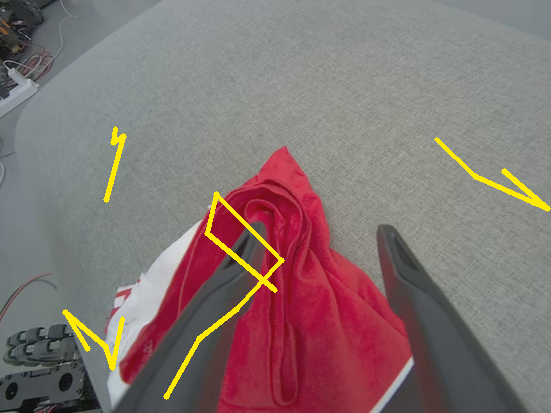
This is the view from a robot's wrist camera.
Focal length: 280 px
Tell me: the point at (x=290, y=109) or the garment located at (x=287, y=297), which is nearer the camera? The garment located at (x=287, y=297).
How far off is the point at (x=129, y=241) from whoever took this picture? 26.4 centimeters.
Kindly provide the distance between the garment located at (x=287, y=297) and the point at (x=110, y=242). 20.4 centimeters.
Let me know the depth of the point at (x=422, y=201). 18.2 centimeters.
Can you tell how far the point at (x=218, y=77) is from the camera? 31.5 centimeters.
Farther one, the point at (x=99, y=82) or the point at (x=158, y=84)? The point at (x=99, y=82).
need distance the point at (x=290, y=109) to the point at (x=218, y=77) 10.8 centimeters.
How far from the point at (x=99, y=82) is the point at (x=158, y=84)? 11.6 centimeters.
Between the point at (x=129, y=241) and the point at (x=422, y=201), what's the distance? 24.5 centimeters.
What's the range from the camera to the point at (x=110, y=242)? 27.5 centimeters.
